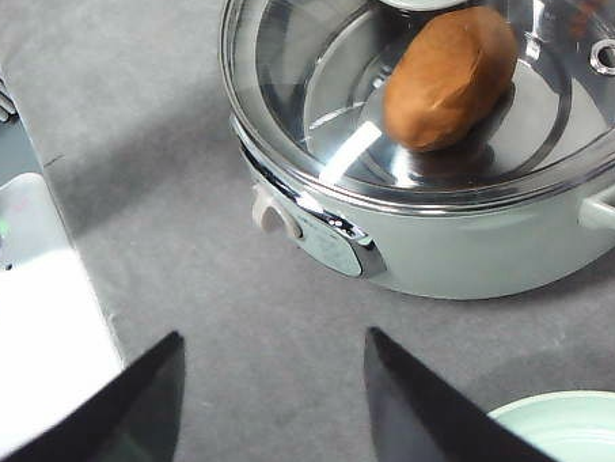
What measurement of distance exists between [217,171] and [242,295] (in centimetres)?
10.4

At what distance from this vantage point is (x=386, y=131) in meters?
0.404

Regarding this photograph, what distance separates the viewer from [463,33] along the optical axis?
340 millimetres

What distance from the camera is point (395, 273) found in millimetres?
338

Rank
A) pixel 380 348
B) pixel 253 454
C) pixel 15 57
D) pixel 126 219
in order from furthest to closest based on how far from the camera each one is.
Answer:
pixel 15 57 > pixel 126 219 > pixel 253 454 > pixel 380 348

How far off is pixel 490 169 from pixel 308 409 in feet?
0.604

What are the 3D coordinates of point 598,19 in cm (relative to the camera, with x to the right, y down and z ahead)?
(16.4, -12.0, 35.4)

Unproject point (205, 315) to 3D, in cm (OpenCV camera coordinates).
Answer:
(-7.1, 5.9, 42.5)

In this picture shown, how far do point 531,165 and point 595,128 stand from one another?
3.9 centimetres

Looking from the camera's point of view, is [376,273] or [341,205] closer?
[341,205]

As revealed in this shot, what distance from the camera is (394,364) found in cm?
11.0

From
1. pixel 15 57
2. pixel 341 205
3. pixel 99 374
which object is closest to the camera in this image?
pixel 341 205

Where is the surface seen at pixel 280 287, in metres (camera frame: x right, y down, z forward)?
(-0.019, 0.038, 0.420)

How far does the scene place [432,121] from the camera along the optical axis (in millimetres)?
340

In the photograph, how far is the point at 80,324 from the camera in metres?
0.445

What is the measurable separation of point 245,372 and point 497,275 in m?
0.173

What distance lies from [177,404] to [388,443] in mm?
40

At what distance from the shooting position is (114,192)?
48.8 cm

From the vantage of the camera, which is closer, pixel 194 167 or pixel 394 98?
pixel 394 98

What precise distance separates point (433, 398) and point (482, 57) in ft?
0.909

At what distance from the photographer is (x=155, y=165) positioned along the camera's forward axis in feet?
1.602

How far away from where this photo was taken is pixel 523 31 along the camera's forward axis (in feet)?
1.304

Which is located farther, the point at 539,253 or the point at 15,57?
the point at 15,57
